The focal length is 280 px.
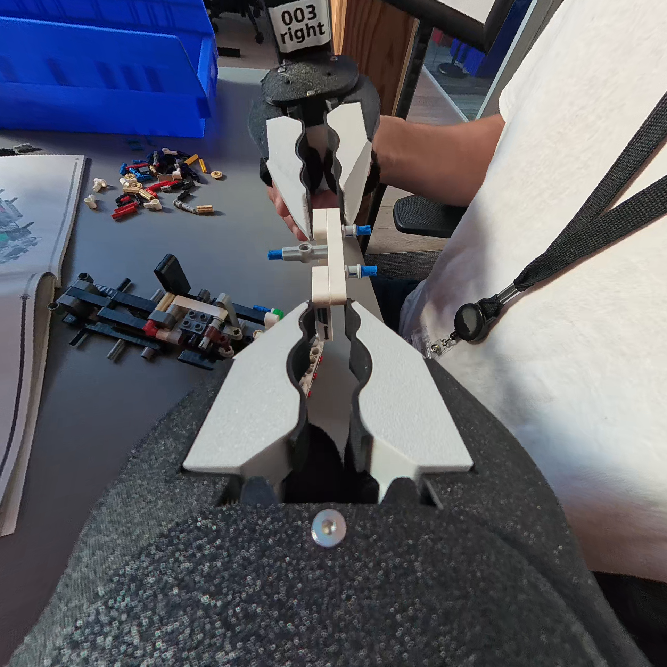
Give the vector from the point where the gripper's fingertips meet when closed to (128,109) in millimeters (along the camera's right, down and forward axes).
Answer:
(-247, -256, 185)

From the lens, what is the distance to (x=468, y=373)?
25.7cm

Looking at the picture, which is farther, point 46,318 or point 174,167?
point 174,167

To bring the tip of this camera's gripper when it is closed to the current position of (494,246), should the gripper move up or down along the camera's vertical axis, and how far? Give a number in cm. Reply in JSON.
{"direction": "up", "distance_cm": 6.1}

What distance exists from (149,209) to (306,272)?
187 millimetres

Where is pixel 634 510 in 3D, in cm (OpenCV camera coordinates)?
(16.5, 9.7, 15.3)

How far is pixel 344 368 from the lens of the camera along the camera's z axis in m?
0.242

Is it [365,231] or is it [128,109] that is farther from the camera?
[128,109]

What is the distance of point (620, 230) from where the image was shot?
15.1cm

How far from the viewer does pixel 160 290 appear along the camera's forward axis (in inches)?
9.92

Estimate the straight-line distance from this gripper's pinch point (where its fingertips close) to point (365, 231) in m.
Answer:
0.050

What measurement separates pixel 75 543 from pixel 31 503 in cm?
3.9

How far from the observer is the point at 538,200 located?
20.5 centimetres

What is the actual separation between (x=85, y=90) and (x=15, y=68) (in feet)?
0.185

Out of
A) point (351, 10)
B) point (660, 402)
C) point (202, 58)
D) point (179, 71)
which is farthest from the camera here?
point (351, 10)

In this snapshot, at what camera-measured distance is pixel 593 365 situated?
0.166m

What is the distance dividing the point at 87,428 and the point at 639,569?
370mm

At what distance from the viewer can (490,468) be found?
6.3 cm

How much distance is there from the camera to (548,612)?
0.041 m

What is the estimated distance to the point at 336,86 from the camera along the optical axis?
0.197 m

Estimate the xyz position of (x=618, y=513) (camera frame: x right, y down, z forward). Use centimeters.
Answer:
(16.4, 10.4, 16.1)

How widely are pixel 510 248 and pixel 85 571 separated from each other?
278mm

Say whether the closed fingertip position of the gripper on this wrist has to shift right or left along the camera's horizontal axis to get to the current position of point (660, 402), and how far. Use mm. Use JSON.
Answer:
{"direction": "right", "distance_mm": 162}

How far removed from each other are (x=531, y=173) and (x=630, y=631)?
38.4 centimetres

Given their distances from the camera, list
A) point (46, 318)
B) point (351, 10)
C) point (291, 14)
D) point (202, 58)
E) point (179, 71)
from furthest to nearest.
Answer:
point (351, 10)
point (202, 58)
point (179, 71)
point (46, 318)
point (291, 14)

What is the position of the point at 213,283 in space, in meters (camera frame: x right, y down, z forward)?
(-0.115, -0.048, 0.268)

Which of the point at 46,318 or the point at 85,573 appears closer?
the point at 85,573
